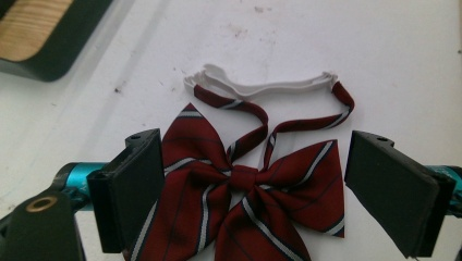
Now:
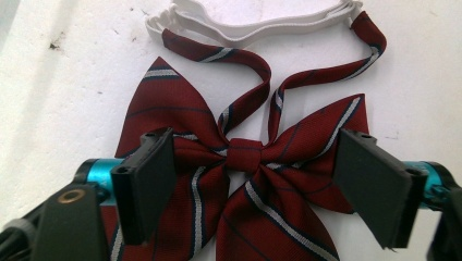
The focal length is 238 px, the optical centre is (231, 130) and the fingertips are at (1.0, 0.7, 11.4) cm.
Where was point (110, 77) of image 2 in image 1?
[153, 114]
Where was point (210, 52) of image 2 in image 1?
[227, 102]
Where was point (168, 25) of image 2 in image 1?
[198, 82]
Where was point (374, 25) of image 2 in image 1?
[345, 91]
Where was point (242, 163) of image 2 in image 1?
[241, 183]
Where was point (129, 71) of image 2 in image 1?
[167, 111]
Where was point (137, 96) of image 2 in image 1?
[171, 129]
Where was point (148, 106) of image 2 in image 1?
[178, 136]
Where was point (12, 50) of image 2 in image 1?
[89, 91]
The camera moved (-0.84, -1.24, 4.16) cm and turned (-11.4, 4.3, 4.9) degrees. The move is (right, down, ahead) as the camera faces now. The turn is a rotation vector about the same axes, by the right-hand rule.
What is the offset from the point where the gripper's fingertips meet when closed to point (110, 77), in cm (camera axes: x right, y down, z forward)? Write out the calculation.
In image 1: (153, 114)
Lens distortion: small
Corrected for the turn = (153, 114) rotated by (11.4, -4.3, -4.9) degrees = (127, 72)
Shift in x = 127 - 110 = 17 px
Pixels from centre = 127 - 231 = -104 px
Depth = (focal length * move right - pixels from centre * move ahead) / shift = (238 * (-0.84) - (-104) * 4.16) / 17 = (-199.92 - (-432.64)) / 17 = 232.72 / 17 = 13.7 cm
Right of the camera = (x - centre x) * depth / focal length = (110 - 231) * 13.7 / 238 = -7.0 cm
Down from the camera = (y - centre y) * depth / focal length = (77 - 130) * 13.7 / 238 = -3.1 cm
Offset = (right, down, depth) - fingertips = (-7.0, -3.1, 13.7) - (1.0, 0.7, 11.4) = (-8.0, -3.8, 2.3) cm
Between the fingers? no
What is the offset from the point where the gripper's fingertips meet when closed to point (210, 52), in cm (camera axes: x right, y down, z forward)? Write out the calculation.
In image 1: (227, 102)
Lens distortion: small
Corrected for the turn = (227, 102) rotated by (11.4, -4.3, -4.9) degrees = (204, 53)
Shift in x = 204 - 210 = -6 px, too small to triangulate
Depth by eye ~ 12.6 cm
Right of the camera = (x - centre x) * depth / focal length = (210 - 231) * 12.6 / 238 = -1.1 cm
Down from the camera = (y - centre y) * depth / focal length = (52 - 130) * 12.6 / 238 = -4.1 cm
Offset = (right, down, depth) - fingertips = (-1.1, -4.1, 12.6) - (1.0, 0.7, 11.4) = (-2.1, -4.8, 1.2) cm
Between the fingers? no
